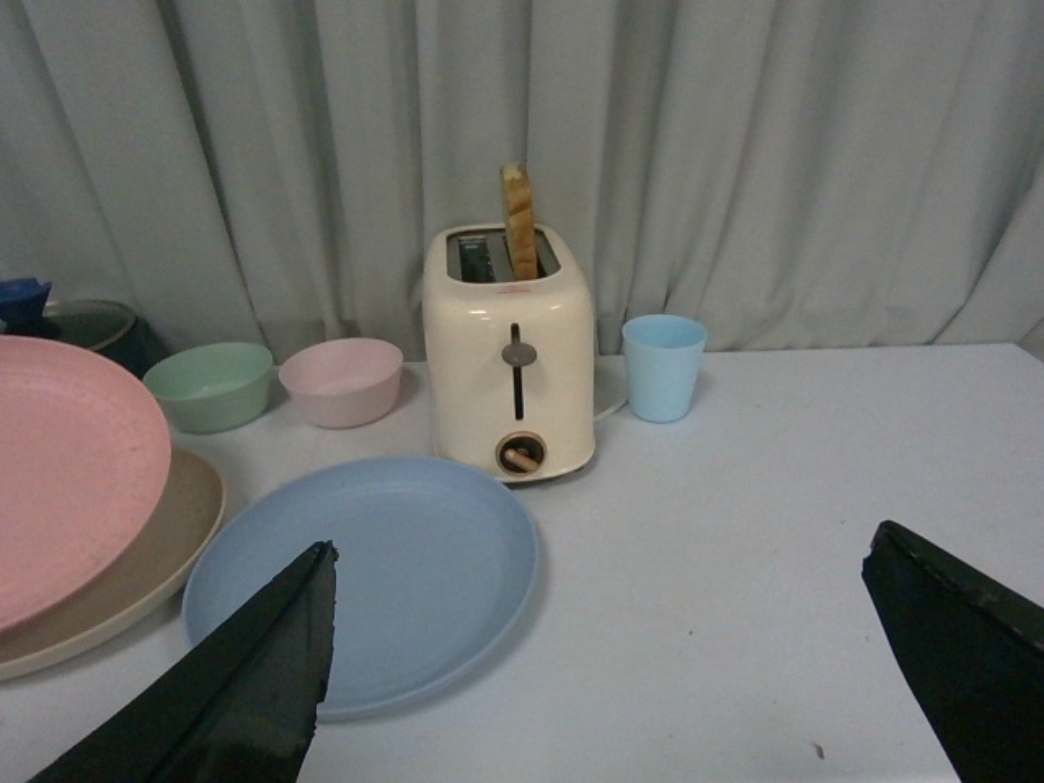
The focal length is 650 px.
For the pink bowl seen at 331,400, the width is 11.1 cm.
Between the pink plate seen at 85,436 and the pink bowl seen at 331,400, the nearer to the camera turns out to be the pink plate.
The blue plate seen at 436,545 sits 47.4 cm from the camera.
